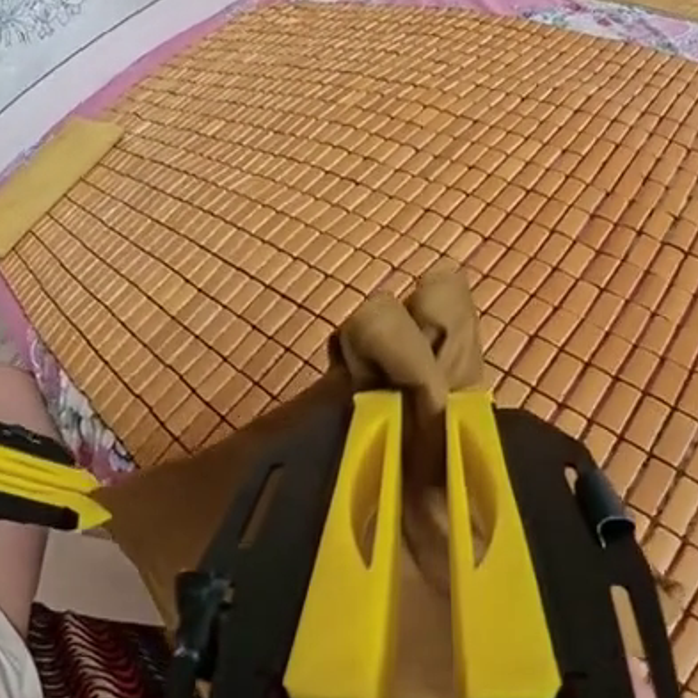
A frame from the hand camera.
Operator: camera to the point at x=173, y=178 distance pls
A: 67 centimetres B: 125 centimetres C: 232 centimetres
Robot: A
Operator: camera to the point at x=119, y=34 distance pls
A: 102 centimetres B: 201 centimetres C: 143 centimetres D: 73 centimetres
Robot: A
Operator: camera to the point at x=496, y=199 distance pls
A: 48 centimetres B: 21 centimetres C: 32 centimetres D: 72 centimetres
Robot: A
